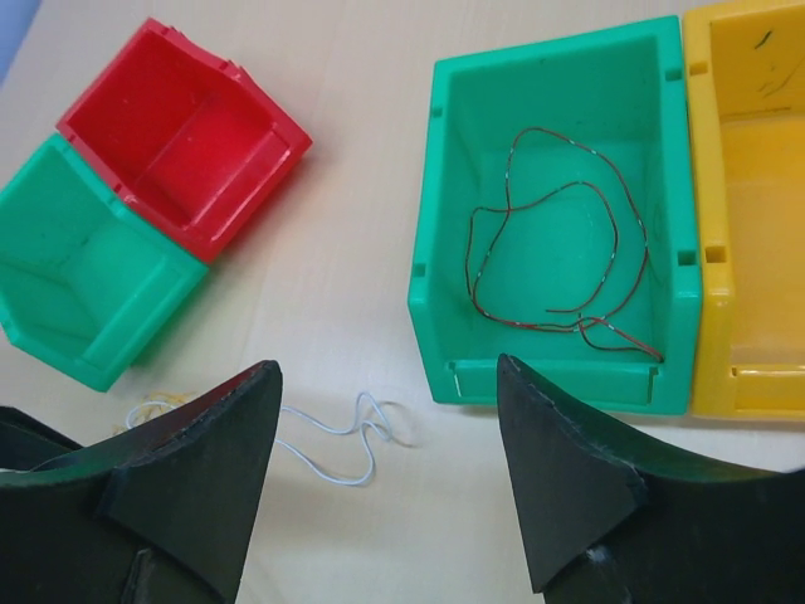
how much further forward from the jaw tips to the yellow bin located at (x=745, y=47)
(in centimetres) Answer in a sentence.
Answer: Along the gripper's pointing direction, the yellow bin located at (x=745, y=47) lies ahead of the fingertips by 15.8 centimetres.
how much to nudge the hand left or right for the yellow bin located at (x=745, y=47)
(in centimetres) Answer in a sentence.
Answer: The lateral shift required before the jaws line up with the yellow bin located at (x=745, y=47) is 16.5 centimetres to the right.
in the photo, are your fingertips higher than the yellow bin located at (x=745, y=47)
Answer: No.
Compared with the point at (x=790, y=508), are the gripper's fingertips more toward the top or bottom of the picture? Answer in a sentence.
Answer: The gripper's fingertips are closer to the top edge than the point at (x=790, y=508).
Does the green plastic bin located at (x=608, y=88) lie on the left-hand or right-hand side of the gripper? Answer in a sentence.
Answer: From the hand's current position, the green plastic bin located at (x=608, y=88) is to the right.
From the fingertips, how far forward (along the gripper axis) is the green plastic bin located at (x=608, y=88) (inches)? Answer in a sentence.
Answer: Depth-wise, along the approach, the green plastic bin located at (x=608, y=88) lies in front of the fingers by 6.8 inches.
